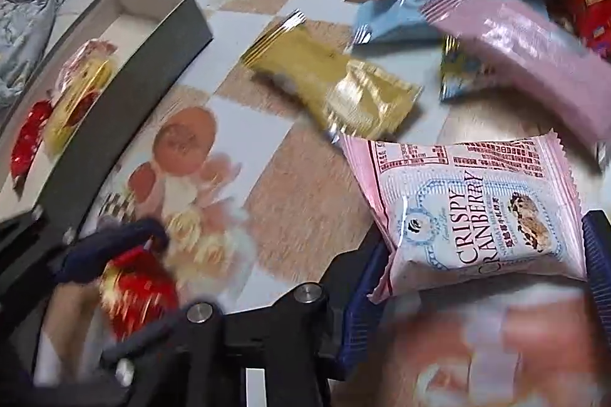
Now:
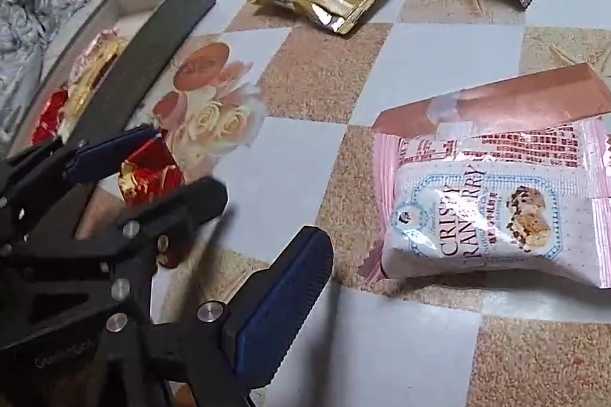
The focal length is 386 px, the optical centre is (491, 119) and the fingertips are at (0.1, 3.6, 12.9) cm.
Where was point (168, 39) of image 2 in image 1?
[155, 79]
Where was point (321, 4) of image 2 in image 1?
[331, 105]
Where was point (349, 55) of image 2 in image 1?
[363, 203]
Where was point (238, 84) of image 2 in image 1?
[223, 195]
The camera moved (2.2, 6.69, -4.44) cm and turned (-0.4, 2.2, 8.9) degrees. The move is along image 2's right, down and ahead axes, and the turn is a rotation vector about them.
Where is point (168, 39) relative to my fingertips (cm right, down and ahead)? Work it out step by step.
Match in image 1: (155, 79)
Lens distortion: too large to triangulate
Estimated depth ≈ 19.3 cm
Right of the camera ≈ -22.3 cm
Down from the camera ≈ -5.6 cm
From the fingertips = (right, down, depth) - fingertips = (-22.3, -5.6, 19.3) - (0.1, 3.6, 12.9) = (-22.4, -9.2, 6.4) cm
Between the fingers? no
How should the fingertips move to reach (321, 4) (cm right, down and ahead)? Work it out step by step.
Match in image 1: (331, 105)
Lens distortion: too large to triangulate
Estimated depth ≈ 18.8 cm
Right of the camera ≈ -9.2 cm
Down from the camera ≈ -6.2 cm
From the fingertips = (right, down, depth) - fingertips = (-9.2, -6.2, 18.8) - (0.1, 3.6, 12.9) = (-9.3, -9.8, 5.9) cm
Between the fingers? no
